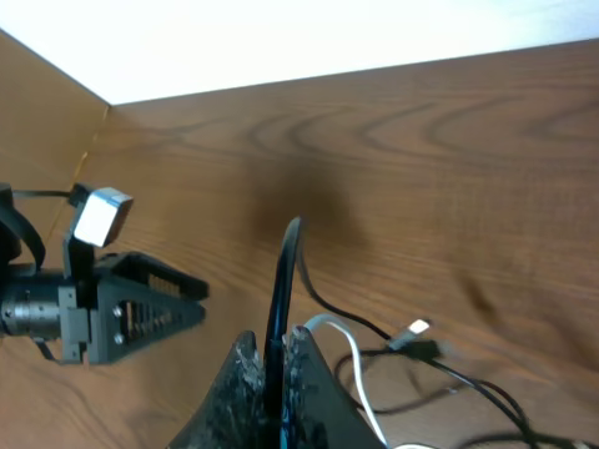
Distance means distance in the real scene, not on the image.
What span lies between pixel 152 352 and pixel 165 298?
342 mm

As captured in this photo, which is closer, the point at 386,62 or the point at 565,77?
the point at 565,77

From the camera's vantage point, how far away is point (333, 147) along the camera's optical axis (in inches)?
22.09

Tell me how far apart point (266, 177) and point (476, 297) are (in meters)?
0.328

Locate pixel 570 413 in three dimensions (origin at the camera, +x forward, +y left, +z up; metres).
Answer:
(0.339, -0.215, -0.150)

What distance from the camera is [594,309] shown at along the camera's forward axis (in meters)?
0.356

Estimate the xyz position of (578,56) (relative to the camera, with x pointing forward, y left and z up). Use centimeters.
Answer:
(44.2, -28.9, 17.5)

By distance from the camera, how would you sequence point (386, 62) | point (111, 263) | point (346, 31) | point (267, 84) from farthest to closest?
point (267, 84), point (386, 62), point (346, 31), point (111, 263)

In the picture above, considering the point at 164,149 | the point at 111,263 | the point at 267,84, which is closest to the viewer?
the point at 111,263

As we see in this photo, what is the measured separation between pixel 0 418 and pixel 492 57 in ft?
3.316

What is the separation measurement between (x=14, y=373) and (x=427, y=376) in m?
0.796

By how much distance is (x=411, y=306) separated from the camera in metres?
0.431

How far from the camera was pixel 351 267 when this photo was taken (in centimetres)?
48.2

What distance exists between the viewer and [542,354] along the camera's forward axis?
1.187 ft

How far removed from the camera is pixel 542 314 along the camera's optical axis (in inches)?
14.66

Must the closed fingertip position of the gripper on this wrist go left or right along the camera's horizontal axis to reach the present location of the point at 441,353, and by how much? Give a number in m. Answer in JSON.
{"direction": "right", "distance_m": 0.143}

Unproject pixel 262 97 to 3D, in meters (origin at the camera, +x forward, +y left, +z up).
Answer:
(0.678, 0.063, 0.213)

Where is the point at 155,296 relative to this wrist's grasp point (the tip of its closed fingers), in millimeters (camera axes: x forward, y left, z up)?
(202, 100, -20)

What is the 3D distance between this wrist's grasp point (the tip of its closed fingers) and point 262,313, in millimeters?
434

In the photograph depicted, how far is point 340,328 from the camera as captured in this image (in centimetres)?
45.5

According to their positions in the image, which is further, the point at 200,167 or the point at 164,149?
the point at 164,149

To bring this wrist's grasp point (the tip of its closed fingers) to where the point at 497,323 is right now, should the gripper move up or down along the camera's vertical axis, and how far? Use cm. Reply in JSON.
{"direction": "down", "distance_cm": 5.7}

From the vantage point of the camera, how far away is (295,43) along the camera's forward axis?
57.0 centimetres

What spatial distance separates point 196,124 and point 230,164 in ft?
0.495

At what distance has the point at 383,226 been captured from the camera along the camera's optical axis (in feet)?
1.575

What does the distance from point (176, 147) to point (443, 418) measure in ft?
2.014

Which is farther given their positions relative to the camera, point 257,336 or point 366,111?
point 366,111
